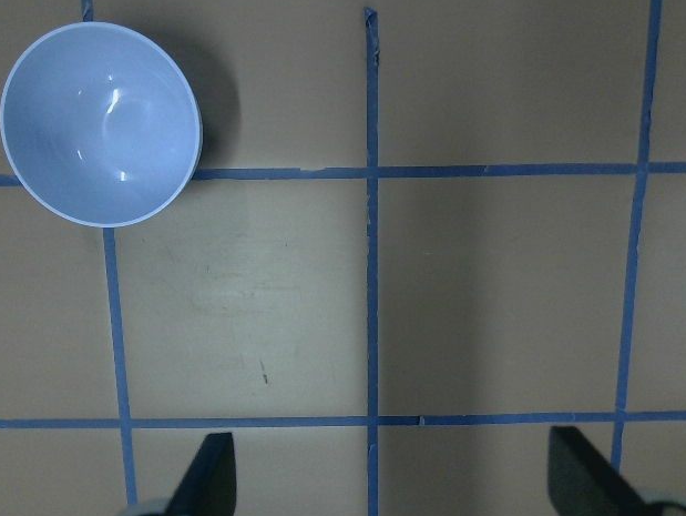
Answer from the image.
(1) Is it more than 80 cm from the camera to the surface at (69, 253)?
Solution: no
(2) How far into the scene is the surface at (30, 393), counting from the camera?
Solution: 49.7 cm
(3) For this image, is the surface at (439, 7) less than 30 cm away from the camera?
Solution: no
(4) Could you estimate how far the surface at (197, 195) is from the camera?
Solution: 46.3 cm
